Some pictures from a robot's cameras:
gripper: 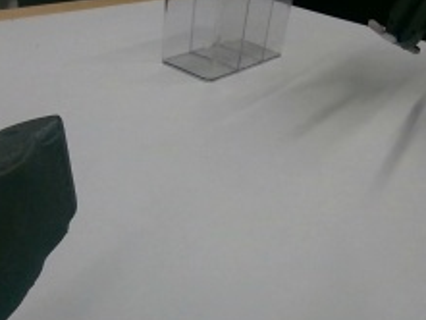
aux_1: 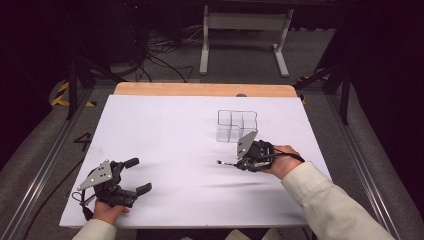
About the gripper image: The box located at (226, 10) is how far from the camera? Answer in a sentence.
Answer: The range from the camera to the box located at (226, 10) is 337 millimetres.
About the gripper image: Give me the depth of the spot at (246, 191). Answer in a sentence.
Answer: Along the camera's viewing axis, the spot at (246, 191) is 236 millimetres out.
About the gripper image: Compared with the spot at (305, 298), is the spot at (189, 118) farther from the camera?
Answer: yes
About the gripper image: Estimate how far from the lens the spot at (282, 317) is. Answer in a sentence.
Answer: Measured from the camera, the spot at (282, 317) is 167 millimetres away.
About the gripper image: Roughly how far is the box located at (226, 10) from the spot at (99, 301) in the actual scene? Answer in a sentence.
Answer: The real-world distance between the box located at (226, 10) and the spot at (99, 301) is approximately 252 millimetres.
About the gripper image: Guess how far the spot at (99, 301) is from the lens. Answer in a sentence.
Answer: The distance from the camera to the spot at (99, 301) is 165 millimetres.
